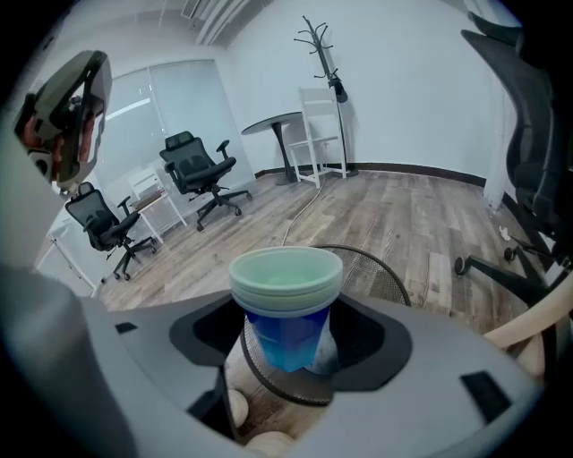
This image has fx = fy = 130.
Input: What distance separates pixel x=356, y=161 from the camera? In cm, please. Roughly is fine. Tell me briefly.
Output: It's roughly 137cm from the lens.
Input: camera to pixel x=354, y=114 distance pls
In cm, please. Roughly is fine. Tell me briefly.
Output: About 106cm.
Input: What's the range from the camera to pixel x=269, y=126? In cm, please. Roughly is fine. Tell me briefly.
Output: Looks like 136cm.
